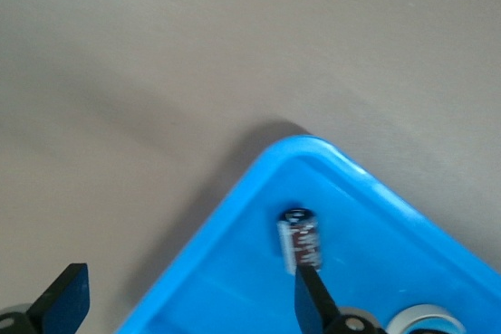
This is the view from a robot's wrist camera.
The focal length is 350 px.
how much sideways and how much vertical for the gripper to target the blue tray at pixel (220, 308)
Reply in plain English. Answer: The end effector points straight at the blue tray at pixel (220, 308) after shifting 1.6 centimetres to the right and 9.3 centimetres down.
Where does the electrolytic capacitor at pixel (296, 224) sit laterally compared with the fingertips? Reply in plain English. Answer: Relative to the jaws, the side-to-side position of the electrolytic capacitor at pixel (296, 224) is 7.3 centimetres to the right.
